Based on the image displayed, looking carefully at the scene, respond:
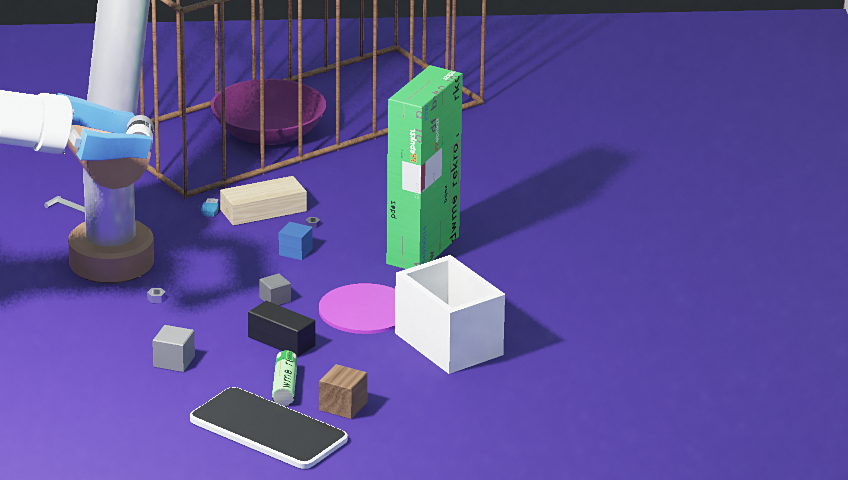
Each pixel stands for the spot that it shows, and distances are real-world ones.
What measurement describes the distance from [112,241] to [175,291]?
0.08 meters

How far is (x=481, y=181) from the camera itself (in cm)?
372.0

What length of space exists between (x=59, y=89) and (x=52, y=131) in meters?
0.63

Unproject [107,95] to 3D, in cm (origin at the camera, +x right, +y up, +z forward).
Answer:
(-31.3, 14.3, 343.4)

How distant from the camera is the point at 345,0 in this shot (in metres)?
5.68

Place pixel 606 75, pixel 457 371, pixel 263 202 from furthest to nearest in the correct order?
1. pixel 606 75
2. pixel 263 202
3. pixel 457 371

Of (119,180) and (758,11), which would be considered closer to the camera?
(119,180)

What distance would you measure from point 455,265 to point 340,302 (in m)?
0.14

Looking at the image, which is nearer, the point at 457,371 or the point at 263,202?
the point at 457,371

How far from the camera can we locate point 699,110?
12.712 feet

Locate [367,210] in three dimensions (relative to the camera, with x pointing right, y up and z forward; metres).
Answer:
(-0.060, 0.031, 3.660)

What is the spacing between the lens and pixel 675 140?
381.0 cm

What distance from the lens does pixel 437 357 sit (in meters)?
3.38

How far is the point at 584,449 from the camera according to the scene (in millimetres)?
3257

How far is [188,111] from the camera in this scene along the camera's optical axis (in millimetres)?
3845

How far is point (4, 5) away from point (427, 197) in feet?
7.41

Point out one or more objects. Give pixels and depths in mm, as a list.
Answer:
- battery [285, 378]: 3321 mm
- cube [295, 240]: 3557 mm

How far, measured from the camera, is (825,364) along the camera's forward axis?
133.78 inches
